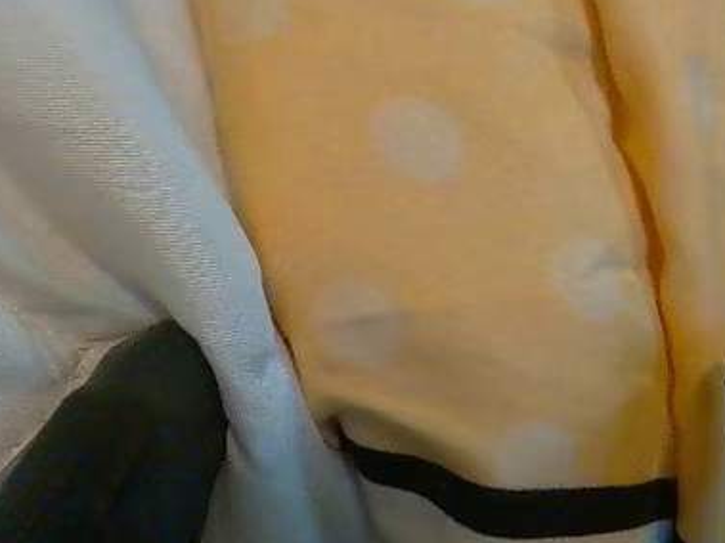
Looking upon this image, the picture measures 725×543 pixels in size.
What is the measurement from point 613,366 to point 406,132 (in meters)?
0.04

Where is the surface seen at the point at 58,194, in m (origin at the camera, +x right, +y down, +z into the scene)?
(-0.032, -0.008, 0.086)

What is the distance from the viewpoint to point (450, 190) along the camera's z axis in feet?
0.30

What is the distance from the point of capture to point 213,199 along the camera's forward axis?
0.284 ft

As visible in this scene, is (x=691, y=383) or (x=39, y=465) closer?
(x=39, y=465)

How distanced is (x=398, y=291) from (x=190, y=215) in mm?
25

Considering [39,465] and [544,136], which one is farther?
[544,136]

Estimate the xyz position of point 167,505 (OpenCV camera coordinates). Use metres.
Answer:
(-0.019, 0.023, 0.075)

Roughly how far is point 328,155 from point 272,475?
3.8 cm

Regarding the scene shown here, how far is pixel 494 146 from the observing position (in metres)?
0.09

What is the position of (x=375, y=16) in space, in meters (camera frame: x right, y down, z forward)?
(0.002, -0.030, 0.093)

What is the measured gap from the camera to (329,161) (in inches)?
3.67

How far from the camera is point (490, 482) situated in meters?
0.10

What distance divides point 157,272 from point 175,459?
2.1 centimetres

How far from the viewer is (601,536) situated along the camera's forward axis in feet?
0.33

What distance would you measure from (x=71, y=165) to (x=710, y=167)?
8.0 cm

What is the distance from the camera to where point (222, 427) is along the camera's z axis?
89mm

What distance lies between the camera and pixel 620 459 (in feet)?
0.33

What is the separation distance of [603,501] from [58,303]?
7.2cm

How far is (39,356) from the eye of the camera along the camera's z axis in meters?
0.09
